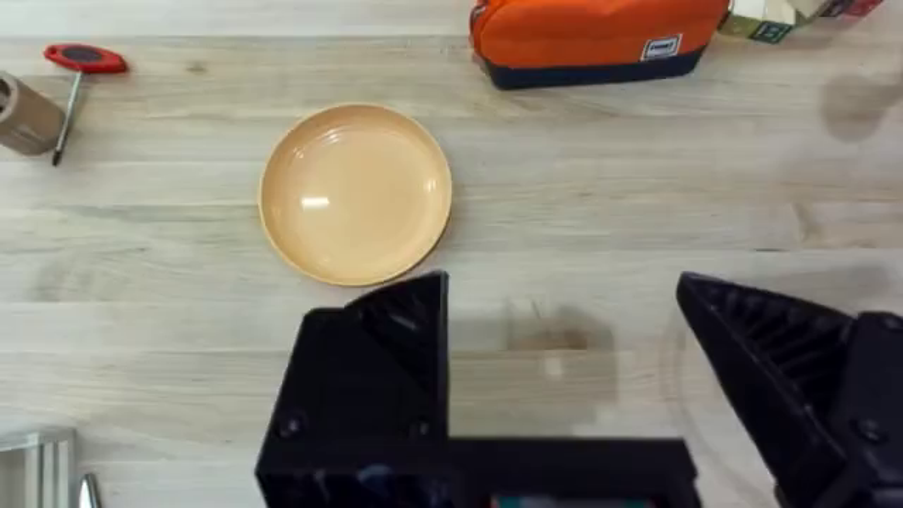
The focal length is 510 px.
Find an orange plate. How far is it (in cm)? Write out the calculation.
Location: (356, 184)
Opposite edges: (270, 161), (442, 229)
Apparent size = √((442 − 270)² + (229 − 161)²) = 185 px
True size ≈ 17.3 cm
Distance from the camera = focal length × true size / apparent size = 510 × 17.3 / 185 = 47.7 cm
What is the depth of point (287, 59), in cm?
52.8
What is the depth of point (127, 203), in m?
0.494
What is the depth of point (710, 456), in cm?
43.8
